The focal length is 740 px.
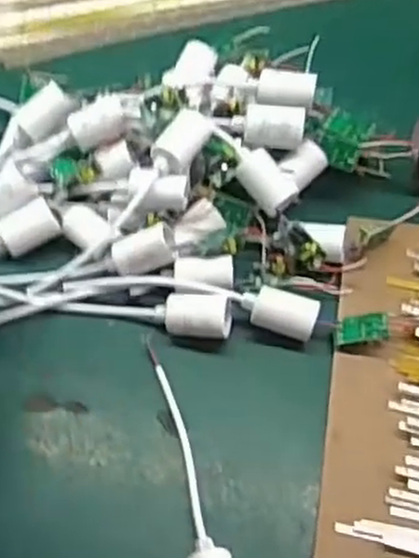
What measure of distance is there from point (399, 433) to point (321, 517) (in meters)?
0.077

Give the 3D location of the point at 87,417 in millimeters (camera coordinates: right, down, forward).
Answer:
(-85, 96, 501)

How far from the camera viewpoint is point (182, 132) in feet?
1.871

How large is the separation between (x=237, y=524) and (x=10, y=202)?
29.7 centimetres

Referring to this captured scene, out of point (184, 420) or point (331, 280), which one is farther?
point (331, 280)

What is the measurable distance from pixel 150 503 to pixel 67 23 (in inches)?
19.21

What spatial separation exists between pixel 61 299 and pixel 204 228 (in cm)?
11.9

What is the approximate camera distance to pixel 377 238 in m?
0.566

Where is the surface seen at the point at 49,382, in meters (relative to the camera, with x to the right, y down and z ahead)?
(-0.114, 0.075, 0.520)

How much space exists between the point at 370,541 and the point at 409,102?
397 millimetres

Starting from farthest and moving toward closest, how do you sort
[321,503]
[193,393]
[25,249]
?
1. [25,249]
2. [193,393]
3. [321,503]

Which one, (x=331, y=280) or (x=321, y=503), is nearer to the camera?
(x=321, y=503)

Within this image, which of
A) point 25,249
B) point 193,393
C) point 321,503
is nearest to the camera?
point 321,503

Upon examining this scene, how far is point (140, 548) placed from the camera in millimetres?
450

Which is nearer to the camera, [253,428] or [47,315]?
[253,428]

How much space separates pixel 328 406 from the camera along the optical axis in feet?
1.641

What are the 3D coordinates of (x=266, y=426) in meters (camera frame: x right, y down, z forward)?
(0.039, 0.101, 0.499)

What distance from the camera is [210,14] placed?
2.479ft

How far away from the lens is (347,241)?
568 mm

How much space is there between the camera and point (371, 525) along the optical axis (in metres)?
0.450

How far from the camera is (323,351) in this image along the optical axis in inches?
20.91

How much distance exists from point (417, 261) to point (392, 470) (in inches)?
6.63

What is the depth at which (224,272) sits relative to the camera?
54.9 centimetres
